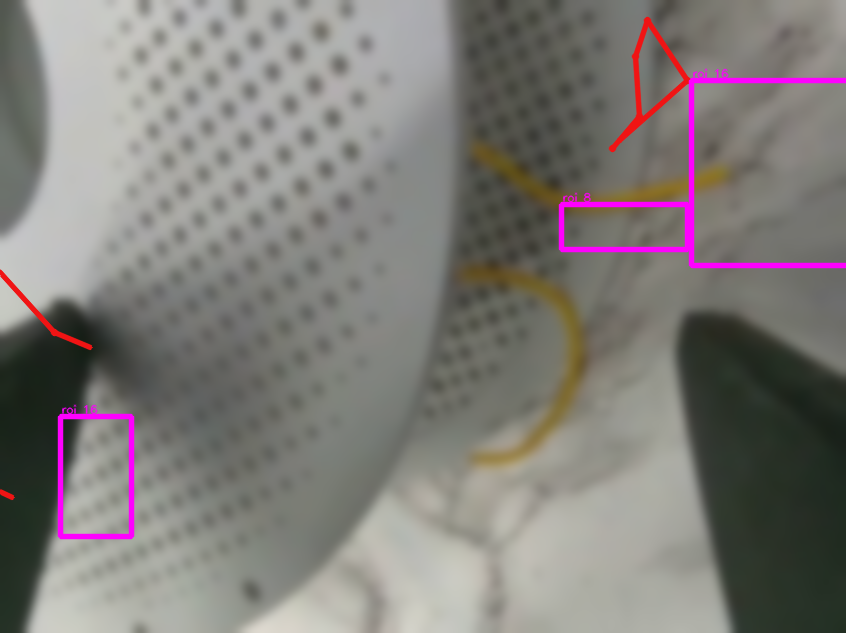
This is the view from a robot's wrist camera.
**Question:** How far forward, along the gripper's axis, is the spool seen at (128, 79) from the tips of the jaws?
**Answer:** ~2.0cm

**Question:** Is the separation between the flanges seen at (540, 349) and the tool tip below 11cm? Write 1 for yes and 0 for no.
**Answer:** 1

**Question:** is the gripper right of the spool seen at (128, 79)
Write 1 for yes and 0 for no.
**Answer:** 1

